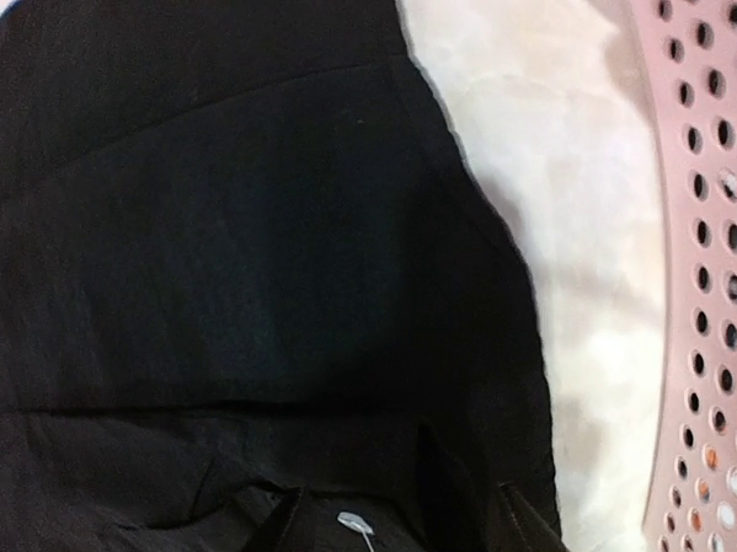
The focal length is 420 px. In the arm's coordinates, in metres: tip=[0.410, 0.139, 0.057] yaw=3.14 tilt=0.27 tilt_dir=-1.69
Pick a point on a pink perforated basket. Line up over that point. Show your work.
Pink perforated basket: pixel (715, 52)
Where the gripper would land: (395, 429)
Offset right in the picture ≈ 0.090 m
Offset up in the picture ≈ 0.116 m
Picture right, in the arm's axes = (cos(yaw), sin(yaw)) = (cos(3.14), sin(3.14)) = (-1.000, 0.002)
Picture up, in the arm's axes = (-sin(yaw), cos(yaw)) = (-0.002, -1.000)
Move = offset right × picture right + offset up × picture up = 0.090 × (-1.000, 0.002) + 0.116 × (-0.002, -1.000) = (-0.090, -0.116) m
New position = tip + move = (0.410, 0.139) + (-0.090, -0.116) = (0.320, 0.023) m
Length of the move = √((-0.090)² + (-0.116)²) = 0.147 m
Lined up before the move (within 0.02 m)? 0.147 ≥ 0.02, so no
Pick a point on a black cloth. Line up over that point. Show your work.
Black cloth: pixel (266, 293)
Where the gripper would land: (395, 429)
Offset right in the picture ≈ -0.039 m
Offset up in the picture ≈ 0.047 m
Picture right, in the arm's axes = (cos(yaw), sin(yaw)) = (cos(3.14), sin(3.14)) = (-1.000, 0.002)
Picture up, in the arm's axes = (-sin(yaw), cos(yaw)) = (-0.002, -1.000)
Move = offset right × picture right + offset up × picture up = -0.039 × (-1.000, 0.002) + 0.047 × (-0.002, -1.000) = (0.039, -0.047) m
New position = tip + move = (0.410, 0.139) + (0.039, -0.047) = (0.449, 0.092) m
Length of the move = √(0.039² + (-0.047)²) = 0.061 m
Lined up before the move (within 0.02 m)? 0.061 ≥ 0.02, so no
